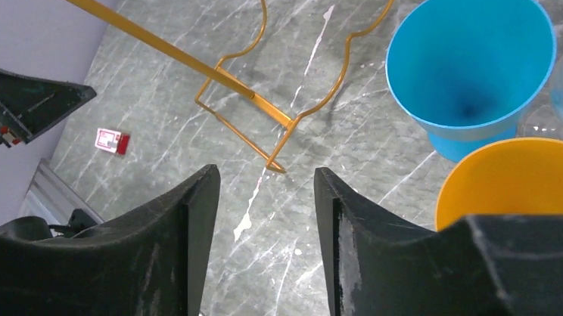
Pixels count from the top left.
Scanning the gripper left-to-right across the camera view, does it line up with the yellow cup @ 524,175 before or after crossing where it is now?
after
For the blue cup @ 472,51 to come early in a sideways sweep across the picture, which side should the sweep start on, right or left?
right
Measuring in pixels up from the bottom edge of the photo, is the yellow cup @ 524,175 at a lesser height than the blue cup @ 472,51?
yes
If someone blew on the blue cup @ 472,51 from the side facing the middle of the photo, which way would it drift in the image, right or left?
right
